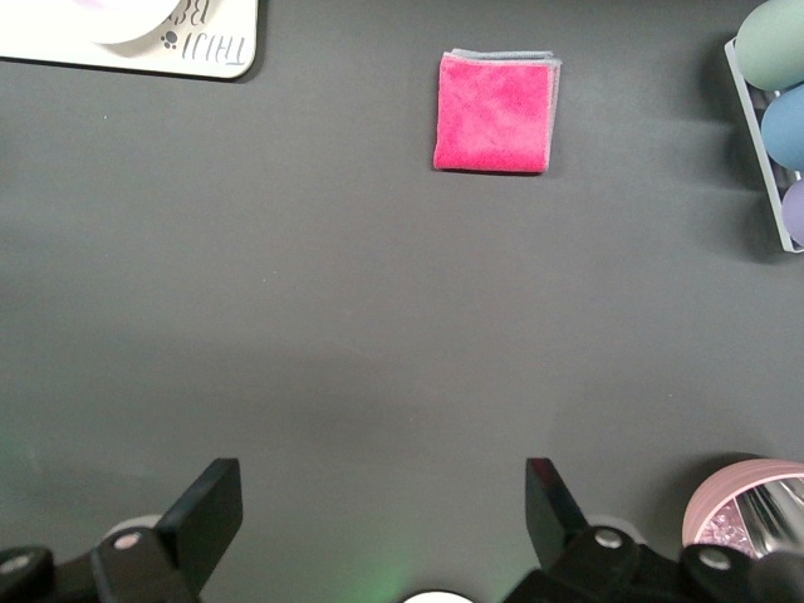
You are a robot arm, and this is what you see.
How far off is the pink cloth from whoever took this picture (cm)? Use a full sentence. The distance between the lens and the pink cloth is 50.3 centimetres.
9 centimetres of clearance, enough for the pink cloth? no
